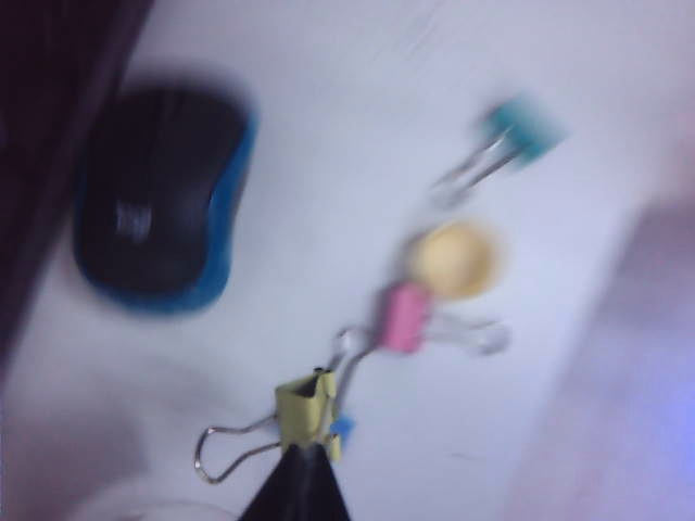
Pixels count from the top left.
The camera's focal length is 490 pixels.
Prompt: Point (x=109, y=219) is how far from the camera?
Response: I'd estimate 15.8 cm.

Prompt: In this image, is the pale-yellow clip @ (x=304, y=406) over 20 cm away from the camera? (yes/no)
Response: no

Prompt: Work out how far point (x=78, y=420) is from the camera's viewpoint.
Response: Its depth is about 18.6 cm.

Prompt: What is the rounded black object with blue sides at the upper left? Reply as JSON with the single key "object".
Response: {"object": "computer mouse"}

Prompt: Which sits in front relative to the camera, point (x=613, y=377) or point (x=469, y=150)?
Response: The nearer one is point (x=469, y=150).

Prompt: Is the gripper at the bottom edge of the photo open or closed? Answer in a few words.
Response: Closed

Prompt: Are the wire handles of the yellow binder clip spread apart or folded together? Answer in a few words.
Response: Spread apart

